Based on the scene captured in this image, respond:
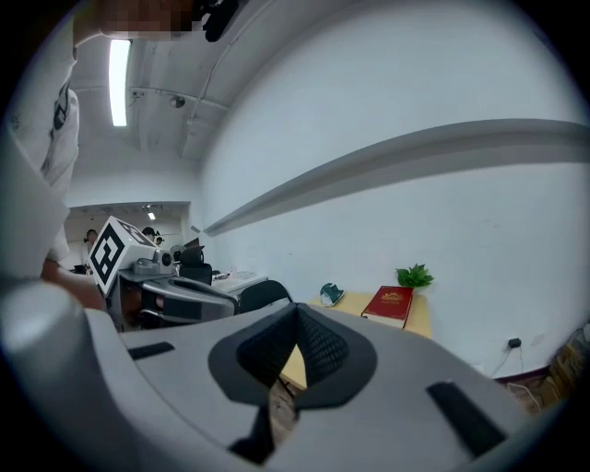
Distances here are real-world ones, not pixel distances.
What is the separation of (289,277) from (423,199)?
1085 millimetres

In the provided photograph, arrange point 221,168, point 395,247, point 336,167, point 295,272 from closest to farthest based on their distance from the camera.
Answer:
point 395,247, point 336,167, point 295,272, point 221,168

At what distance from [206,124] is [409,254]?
9.849 ft

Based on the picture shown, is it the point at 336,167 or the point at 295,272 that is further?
the point at 295,272

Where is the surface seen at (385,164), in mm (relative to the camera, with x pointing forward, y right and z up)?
(620, 475, 377)

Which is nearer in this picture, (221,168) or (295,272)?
(295,272)

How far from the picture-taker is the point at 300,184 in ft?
3.181

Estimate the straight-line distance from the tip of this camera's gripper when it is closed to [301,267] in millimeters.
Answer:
999

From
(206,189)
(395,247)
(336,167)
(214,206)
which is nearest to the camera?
(395,247)

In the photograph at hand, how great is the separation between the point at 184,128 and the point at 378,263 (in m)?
3.409

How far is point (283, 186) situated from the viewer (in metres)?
0.963

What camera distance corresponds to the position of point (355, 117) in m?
0.541

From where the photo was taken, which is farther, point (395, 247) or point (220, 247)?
point (220, 247)

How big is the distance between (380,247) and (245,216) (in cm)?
141.4

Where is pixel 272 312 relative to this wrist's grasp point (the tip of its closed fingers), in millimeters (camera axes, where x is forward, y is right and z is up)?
(-13, -11, -3)

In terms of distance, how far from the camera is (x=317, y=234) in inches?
37.70

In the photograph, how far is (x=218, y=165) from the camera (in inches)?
69.87

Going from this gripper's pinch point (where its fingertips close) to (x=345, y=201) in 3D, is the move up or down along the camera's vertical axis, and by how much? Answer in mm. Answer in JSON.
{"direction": "up", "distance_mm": 258}

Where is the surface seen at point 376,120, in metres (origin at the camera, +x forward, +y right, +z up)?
(0.481, 0.370, 0.532)

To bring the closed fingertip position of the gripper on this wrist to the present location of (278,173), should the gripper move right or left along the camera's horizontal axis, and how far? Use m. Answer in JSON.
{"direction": "left", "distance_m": 0.116}

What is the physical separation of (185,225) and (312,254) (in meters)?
3.941

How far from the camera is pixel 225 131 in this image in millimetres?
1588

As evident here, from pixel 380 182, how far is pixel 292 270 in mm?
903

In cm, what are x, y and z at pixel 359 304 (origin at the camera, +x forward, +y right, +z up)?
(64.9, 32.7, -36.2)

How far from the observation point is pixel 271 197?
3.916 feet

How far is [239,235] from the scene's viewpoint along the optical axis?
5.736ft

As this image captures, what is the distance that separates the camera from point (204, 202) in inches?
92.78
